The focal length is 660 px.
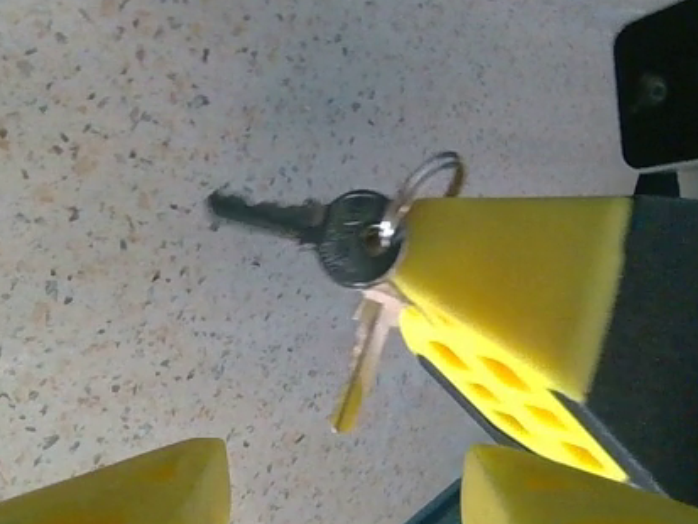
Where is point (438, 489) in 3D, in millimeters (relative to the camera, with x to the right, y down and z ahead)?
(56, 142, 417)

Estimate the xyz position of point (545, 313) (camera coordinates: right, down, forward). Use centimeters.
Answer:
(3.1, 0.8, 10.5)

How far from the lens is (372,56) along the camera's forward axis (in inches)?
8.92

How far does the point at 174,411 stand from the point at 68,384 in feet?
0.138

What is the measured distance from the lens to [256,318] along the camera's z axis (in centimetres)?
21.7

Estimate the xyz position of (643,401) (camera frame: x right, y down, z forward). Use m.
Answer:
(0.048, 0.023, 0.108)

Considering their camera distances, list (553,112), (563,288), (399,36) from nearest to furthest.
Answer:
(563,288)
(399,36)
(553,112)

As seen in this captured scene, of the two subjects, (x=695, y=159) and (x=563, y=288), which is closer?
(x=563, y=288)

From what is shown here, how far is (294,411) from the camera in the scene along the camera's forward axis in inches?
9.99

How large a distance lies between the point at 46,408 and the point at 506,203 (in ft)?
0.398

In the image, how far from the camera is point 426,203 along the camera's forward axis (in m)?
0.114

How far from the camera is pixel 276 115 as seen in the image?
19.6cm

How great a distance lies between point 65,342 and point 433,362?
90mm

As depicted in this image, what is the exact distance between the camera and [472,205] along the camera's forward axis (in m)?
0.112

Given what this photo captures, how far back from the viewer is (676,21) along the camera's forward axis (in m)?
0.162

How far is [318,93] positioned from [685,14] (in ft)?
0.344

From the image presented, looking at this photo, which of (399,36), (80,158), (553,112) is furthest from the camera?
(553,112)

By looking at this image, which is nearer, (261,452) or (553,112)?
(261,452)

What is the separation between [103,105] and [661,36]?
13.9 cm

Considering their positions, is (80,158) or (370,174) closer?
(80,158)

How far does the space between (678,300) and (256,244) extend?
0.127m

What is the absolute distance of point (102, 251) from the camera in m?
0.160

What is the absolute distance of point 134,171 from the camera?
0.161 metres
